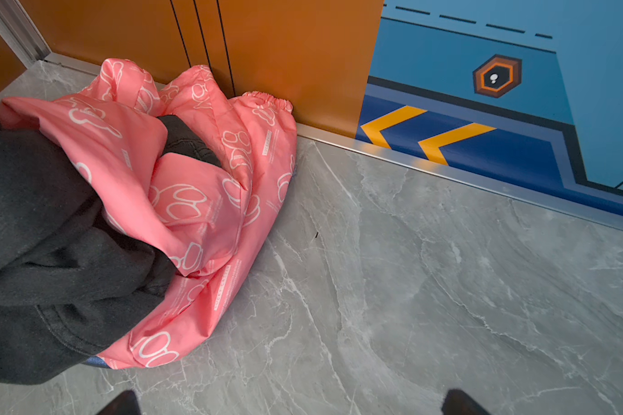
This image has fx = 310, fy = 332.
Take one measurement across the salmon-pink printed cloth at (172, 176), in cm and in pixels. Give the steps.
Physical size: about 25.6 cm
Edge pixels: (124, 60), (227, 306)
Size in pixels = sqrt((227 - 124)^2 + (306 - 60)^2) = 267 px
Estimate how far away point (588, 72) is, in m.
0.295
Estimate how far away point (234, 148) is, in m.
0.316
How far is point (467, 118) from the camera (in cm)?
37.6
